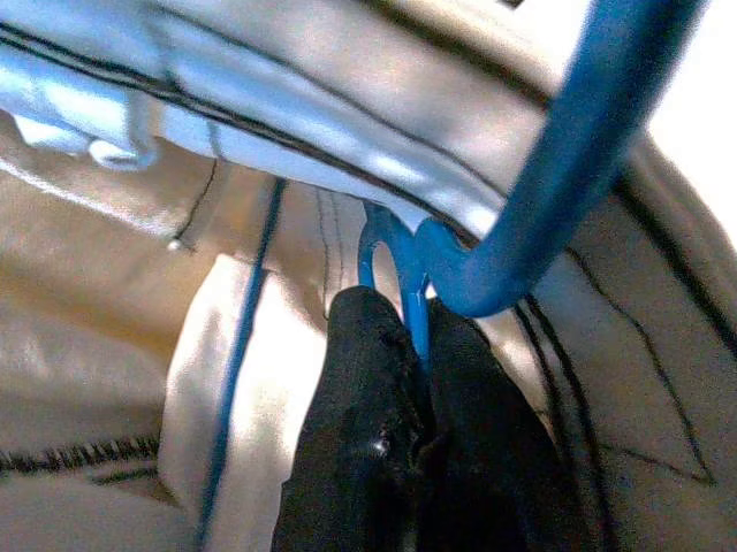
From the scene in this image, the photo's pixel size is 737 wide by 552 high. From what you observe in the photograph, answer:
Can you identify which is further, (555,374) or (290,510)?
(555,374)

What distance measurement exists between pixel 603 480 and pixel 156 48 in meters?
0.10

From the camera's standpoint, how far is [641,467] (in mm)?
70

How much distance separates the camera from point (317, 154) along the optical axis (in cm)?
7.5

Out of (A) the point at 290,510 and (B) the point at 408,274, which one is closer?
(A) the point at 290,510

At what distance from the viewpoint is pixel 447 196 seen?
7.1 cm

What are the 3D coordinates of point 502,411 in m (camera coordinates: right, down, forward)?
(0.018, 0.020, 0.065)

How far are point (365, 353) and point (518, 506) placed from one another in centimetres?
2.8

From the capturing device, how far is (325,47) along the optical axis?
61mm

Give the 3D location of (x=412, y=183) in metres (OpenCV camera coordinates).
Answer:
(0.006, -0.014, 0.072)

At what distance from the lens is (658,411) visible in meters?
0.07

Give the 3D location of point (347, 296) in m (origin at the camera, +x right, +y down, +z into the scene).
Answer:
(-0.004, 0.004, 0.083)

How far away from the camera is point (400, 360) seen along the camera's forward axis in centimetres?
6.8

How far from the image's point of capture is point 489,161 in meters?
0.06

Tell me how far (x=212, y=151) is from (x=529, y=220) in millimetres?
55

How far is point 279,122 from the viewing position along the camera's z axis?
7.2cm

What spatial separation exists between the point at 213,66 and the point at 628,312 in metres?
0.07

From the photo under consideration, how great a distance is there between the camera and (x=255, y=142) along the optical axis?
77 millimetres
